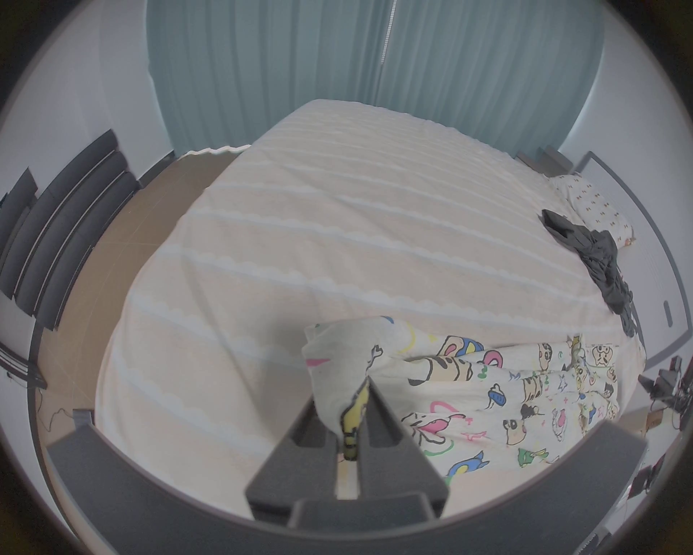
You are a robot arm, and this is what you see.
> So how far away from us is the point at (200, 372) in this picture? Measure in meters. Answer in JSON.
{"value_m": 0.126}
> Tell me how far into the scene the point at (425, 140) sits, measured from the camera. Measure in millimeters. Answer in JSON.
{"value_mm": 530}
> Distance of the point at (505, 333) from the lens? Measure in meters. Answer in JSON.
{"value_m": 0.183}
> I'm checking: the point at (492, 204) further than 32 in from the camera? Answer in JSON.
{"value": false}
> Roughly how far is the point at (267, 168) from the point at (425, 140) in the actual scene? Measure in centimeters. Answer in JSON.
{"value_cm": 55.2}
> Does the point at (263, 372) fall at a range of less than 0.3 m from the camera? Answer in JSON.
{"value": true}
